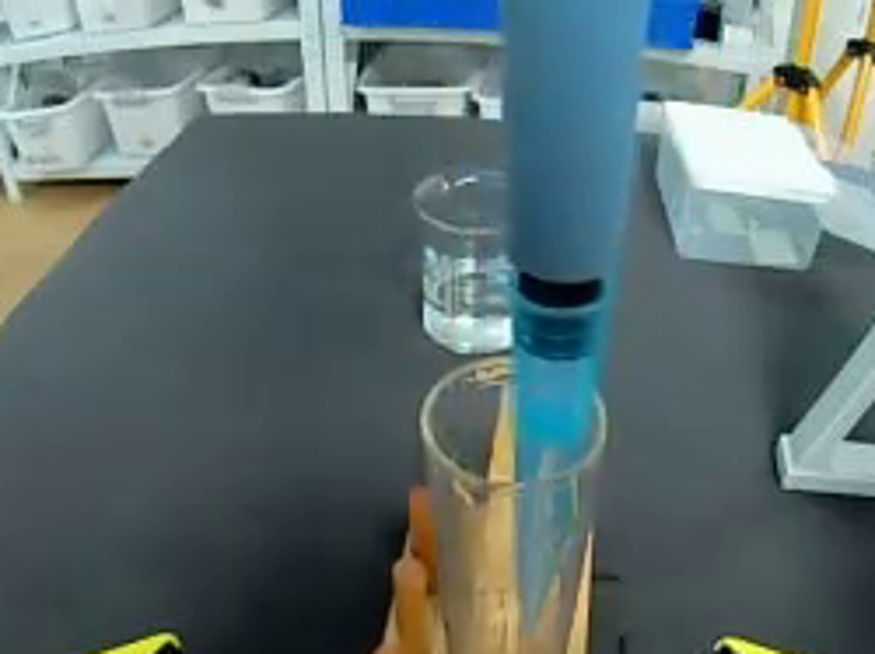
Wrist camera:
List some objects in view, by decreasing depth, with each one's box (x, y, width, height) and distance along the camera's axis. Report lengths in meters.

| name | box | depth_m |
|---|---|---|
| white storage bin | [91, 66, 115, 91] | 1.929 |
| white storage bin | [357, 45, 119, 74] | 1.907 |
| white storage bin | [200, 70, 108, 45] | 1.862 |
| white plastic box | [658, 105, 178, 164] | 0.436 |
| glass beaker | [413, 168, 101, 185] | 0.383 |

